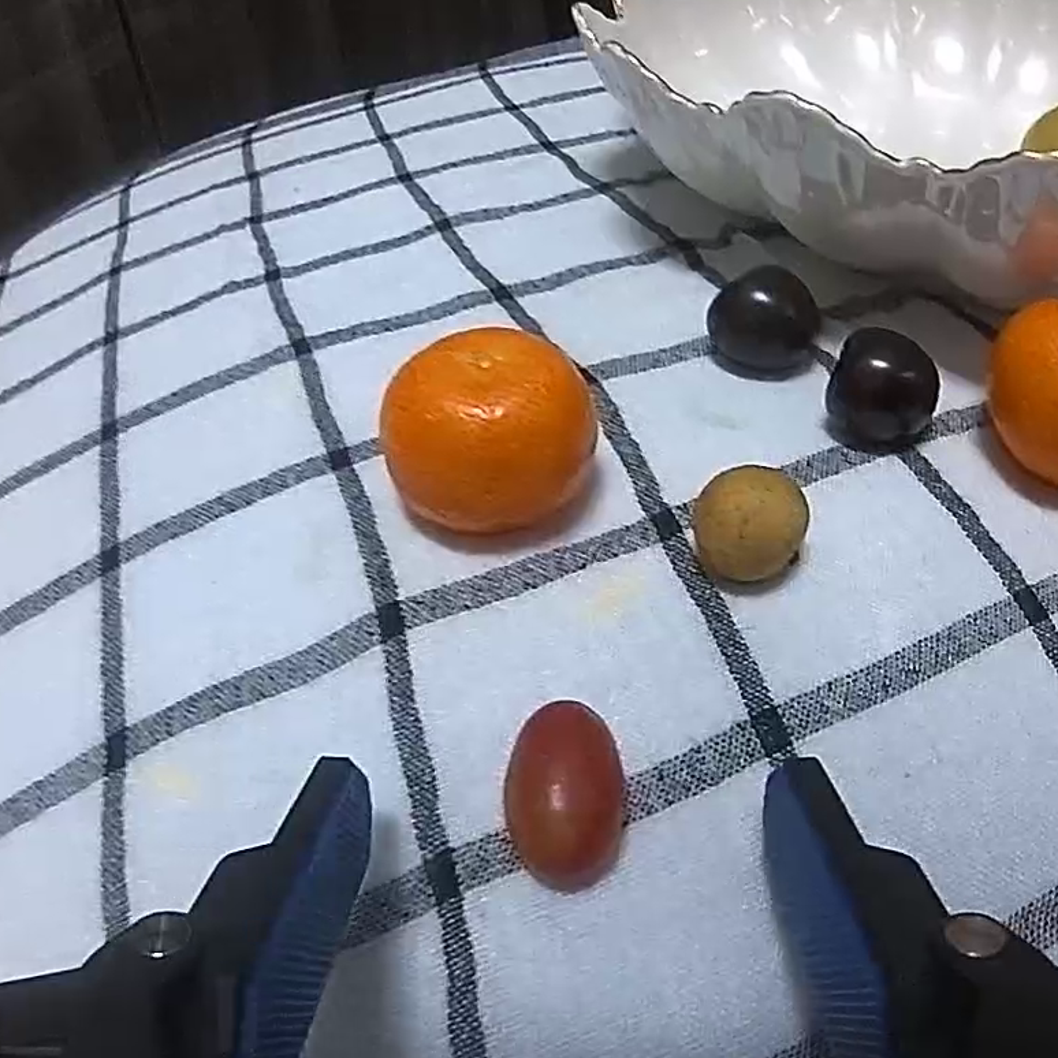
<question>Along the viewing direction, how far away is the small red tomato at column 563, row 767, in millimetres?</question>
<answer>124</answer>
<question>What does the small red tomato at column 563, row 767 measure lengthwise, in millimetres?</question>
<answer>29</answer>
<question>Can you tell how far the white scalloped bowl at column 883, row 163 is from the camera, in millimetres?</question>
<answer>165</answer>
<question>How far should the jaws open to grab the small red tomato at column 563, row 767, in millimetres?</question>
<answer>18</answer>
